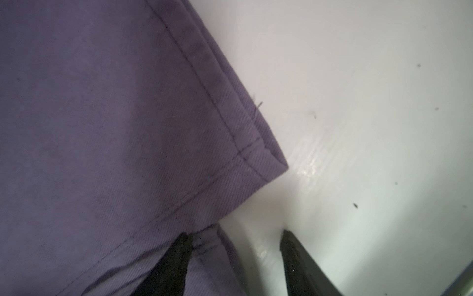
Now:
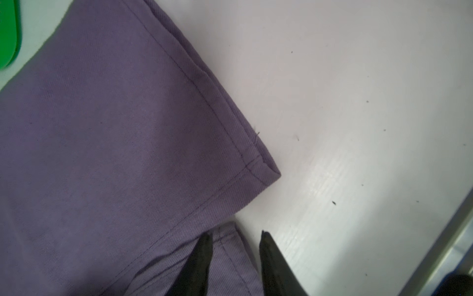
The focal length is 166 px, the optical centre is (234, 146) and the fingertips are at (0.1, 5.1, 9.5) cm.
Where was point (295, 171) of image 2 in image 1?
[309, 161]
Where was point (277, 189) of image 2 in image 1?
[280, 186]
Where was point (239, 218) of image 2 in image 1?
[225, 224]
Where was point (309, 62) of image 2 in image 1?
out of view
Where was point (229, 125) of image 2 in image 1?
[216, 91]
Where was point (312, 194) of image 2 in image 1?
[328, 193]
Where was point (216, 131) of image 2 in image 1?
[196, 99]
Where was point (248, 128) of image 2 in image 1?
[245, 97]
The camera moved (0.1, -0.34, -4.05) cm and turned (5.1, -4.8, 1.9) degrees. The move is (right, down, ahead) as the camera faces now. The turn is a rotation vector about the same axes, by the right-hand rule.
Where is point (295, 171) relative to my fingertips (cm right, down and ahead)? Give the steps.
In image 1: (309, 161)
Lens distortion: small
Corrected for the turn = (309, 161) rotated by (-5.1, 4.8, -1.9) degrees = (328, 174)
Disparity in x = 328 - 295 = 33 px
Pixels from centre = 328 - 234 = 94 px
Depth = (focal length * move right - pixels from centre * move ahead) / disparity = (166 * 0.1 - 94 * (-4.05)) / 33 = (16.6 - (-380.7)) / 33 = 397.3 / 33 = 12.0 cm
Right of the camera = (x - centre x) * depth / focal length = (295 - 234) * 12.0 / 166 = 4.4 cm
Down from the camera = (y - centre y) * depth / focal length = (171 - 146) * 12.0 / 166 = 1.8 cm
From the fingertips = (right, down, depth) - fingertips = (4.4, 1.8, 12.0) - (0.1, 5.1, 9.5) = (4.3, -3.3, 2.5) cm
Would closing now pinch that exact spot? no
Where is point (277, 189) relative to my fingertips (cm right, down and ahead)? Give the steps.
In image 1: (280, 186)
Lens distortion: small
Corrected for the turn = (280, 186) rotated by (-5.1, 4.8, -1.9) degrees = (298, 202)
Disparity in x = 298 - 277 = 21 px
Pixels from centre = 298 - 234 = 64 px
Depth = (focal length * move right - pixels from centre * move ahead) / disparity = (166 * 0.1 - 64 * (-4.05)) / 21 = (16.6 - (-259.2)) / 21 = 275.8 / 21 = 13.1 cm
Right of the camera: about 3.3 cm
Down from the camera: about 3.1 cm
From the fingertips = (right, down, depth) - fingertips = (3.3, 3.1, 13.1) - (0.1, 5.1, 9.5) = (3.2, -2.0, 3.6) cm
Would closing now pinch that exact spot? no
